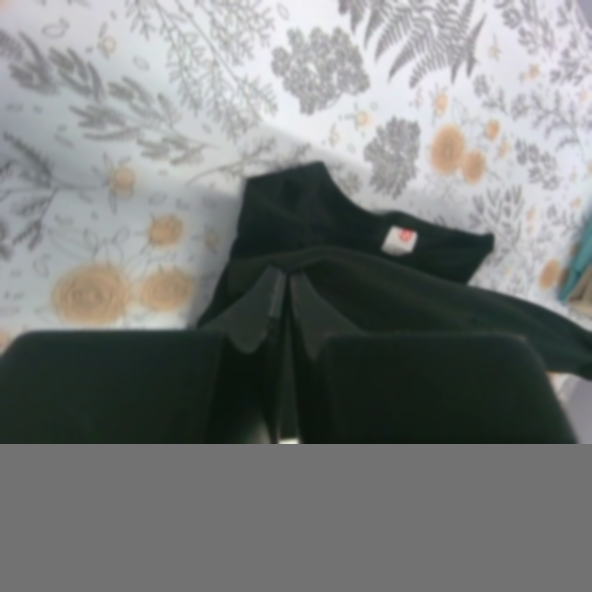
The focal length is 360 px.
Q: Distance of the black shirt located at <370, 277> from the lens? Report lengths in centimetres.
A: 23.7 centimetres
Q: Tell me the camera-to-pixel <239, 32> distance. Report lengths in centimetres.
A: 20.7 centimetres
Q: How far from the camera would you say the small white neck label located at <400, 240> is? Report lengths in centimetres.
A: 30.3 centimetres
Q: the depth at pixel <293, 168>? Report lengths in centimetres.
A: 24.4 centimetres
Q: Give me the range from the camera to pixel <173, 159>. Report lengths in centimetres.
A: 20.9 centimetres
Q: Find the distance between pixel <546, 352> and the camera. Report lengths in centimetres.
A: 23.1 centimetres
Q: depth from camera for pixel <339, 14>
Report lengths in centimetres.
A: 23.2 centimetres
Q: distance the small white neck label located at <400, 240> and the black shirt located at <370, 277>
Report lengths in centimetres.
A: 8.0 centimetres
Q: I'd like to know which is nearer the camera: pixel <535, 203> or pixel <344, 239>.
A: pixel <344, 239>
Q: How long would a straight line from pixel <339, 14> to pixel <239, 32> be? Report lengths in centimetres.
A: 7.1 centimetres
